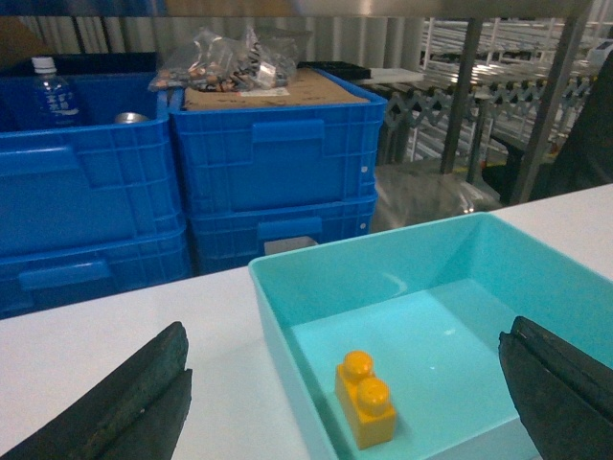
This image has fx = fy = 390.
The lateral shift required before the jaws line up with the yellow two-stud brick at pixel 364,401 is 30 millimetres right.
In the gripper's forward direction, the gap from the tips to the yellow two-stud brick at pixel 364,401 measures 120 millimetres.
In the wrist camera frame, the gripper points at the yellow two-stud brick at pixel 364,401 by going down.
